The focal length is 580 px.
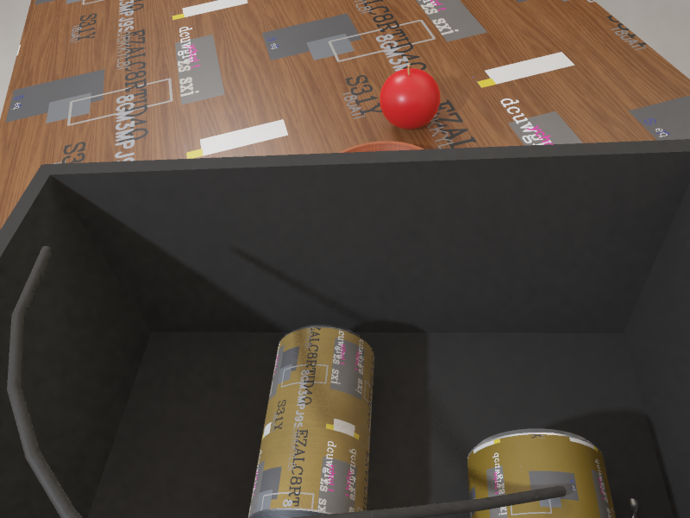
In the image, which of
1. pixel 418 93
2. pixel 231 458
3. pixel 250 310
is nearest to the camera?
pixel 231 458

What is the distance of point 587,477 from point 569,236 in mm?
137

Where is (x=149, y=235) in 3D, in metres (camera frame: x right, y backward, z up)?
(-0.127, -0.380, 0.015)

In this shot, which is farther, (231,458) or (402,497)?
(231,458)

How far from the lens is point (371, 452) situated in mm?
386

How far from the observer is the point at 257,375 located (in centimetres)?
43.4

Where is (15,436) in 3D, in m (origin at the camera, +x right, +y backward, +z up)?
(-0.177, -0.313, -0.095)

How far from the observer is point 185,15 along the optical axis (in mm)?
842

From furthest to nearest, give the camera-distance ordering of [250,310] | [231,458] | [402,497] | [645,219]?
[250,310] > [231,458] > [402,497] > [645,219]

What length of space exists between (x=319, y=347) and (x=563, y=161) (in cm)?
17.9

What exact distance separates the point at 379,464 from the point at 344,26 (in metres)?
0.590

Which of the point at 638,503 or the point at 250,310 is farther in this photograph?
the point at 250,310

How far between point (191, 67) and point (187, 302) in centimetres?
42.3

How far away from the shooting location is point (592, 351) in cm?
41.6

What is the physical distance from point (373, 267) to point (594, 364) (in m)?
0.171

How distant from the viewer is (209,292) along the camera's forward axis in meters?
0.423

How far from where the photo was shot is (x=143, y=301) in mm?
439

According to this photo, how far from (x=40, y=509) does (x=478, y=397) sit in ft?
0.913

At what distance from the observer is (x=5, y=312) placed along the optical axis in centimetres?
30.7

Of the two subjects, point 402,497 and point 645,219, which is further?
point 402,497

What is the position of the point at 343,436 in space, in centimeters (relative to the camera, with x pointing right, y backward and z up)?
(-0.1, -33.3, -10.1)

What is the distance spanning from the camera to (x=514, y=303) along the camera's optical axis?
40.6 cm

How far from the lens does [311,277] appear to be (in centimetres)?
40.1
